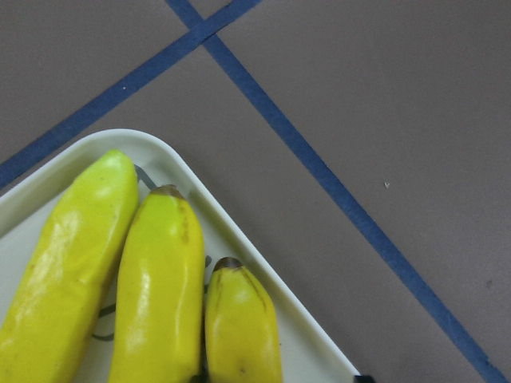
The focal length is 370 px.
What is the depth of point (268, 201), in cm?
19.5
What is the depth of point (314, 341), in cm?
18.5
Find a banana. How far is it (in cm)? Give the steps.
Position in the image: (52, 314)
Edge pixels: (32, 254), (108, 286)
Apparent size = √((108 − 32)² + (286 − 254)²) = 82 px
Real size ≈ 3.3 cm
Depth = focal length × real size ÷ apparent size = 370 × 3.3 ÷ 82 = 14.9 cm
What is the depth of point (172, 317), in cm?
14.3
